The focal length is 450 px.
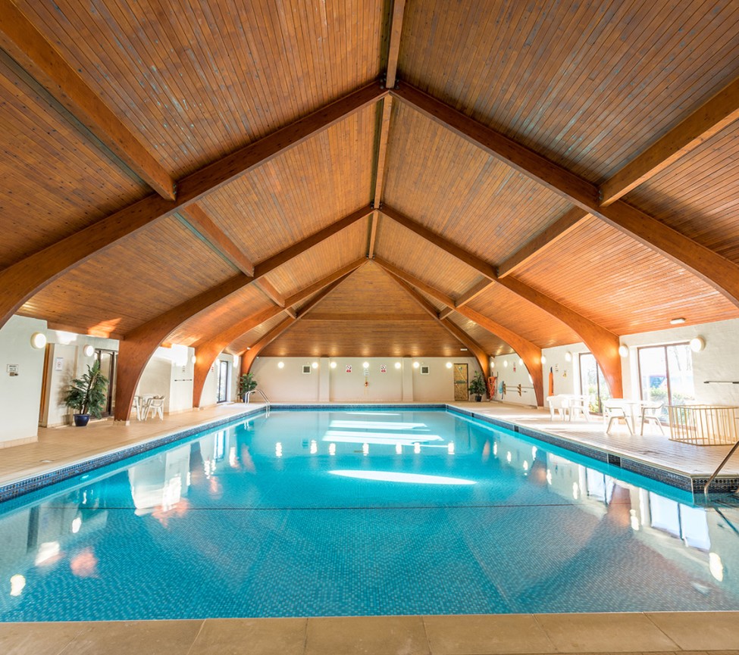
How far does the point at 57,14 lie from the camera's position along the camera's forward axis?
3229 millimetres

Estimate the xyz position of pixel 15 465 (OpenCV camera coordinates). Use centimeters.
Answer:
(-416, 162, 525)

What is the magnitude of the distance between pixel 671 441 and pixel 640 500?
316cm

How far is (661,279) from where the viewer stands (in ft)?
22.9

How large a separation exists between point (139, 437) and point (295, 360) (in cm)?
1060

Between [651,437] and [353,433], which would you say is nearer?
[651,437]

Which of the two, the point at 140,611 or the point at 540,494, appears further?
the point at 540,494

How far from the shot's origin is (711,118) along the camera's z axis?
395cm

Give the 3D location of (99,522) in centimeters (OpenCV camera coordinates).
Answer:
(-245, 177, 405)

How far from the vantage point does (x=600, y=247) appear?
7000 millimetres

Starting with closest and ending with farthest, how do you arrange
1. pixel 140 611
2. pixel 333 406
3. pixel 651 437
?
1. pixel 140 611
2. pixel 651 437
3. pixel 333 406

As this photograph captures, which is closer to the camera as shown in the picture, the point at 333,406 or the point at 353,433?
the point at 353,433

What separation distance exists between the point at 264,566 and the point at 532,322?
415 inches

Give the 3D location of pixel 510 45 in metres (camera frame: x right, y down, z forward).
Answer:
(1.36, -2.74, 4.32)

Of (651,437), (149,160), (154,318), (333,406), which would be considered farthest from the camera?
(333,406)

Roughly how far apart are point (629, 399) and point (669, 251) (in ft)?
15.7

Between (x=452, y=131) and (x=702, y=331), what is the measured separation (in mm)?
5540

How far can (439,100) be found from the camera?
5.66 m

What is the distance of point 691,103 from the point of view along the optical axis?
411 centimetres

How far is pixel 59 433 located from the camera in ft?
26.0

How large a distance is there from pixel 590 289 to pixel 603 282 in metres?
0.49

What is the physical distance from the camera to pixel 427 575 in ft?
9.46

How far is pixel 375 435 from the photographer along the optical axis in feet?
32.9
